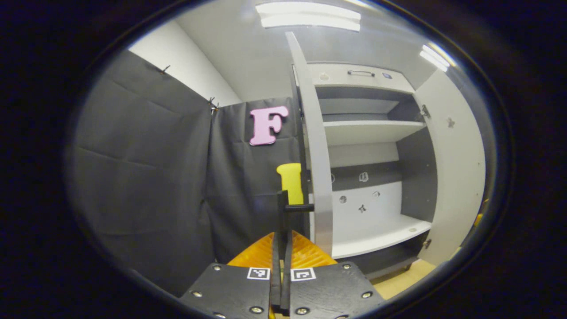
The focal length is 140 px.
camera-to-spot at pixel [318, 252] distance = 0.09 meters
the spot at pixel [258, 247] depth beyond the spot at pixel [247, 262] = 0.03 meters
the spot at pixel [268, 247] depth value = 0.10 meters
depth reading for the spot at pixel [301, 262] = 0.07 meters
